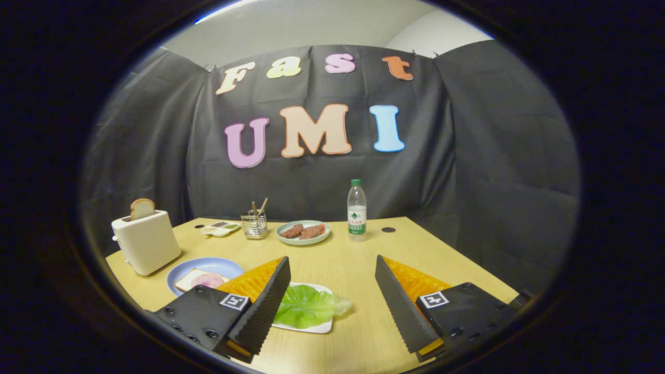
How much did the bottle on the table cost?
I can't tell the bottle's cost from a photo.
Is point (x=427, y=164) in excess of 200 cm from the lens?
no
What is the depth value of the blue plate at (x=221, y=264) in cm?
approx. 34.7 cm
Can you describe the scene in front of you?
I see a light wooden table with food on plates, a toaster and a bottle, with my two gripper fingers reaching in from the sides. Behind the table hangs a dark cloth with colourful letters spelling 'Fast UMI'.
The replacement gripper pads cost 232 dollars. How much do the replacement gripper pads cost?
232 dollars
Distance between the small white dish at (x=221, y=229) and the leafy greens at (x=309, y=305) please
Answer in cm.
approx. 63.7 cm
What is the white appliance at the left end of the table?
A toaster
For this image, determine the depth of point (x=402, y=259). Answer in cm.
approx. 42.7 cm
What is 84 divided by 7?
12
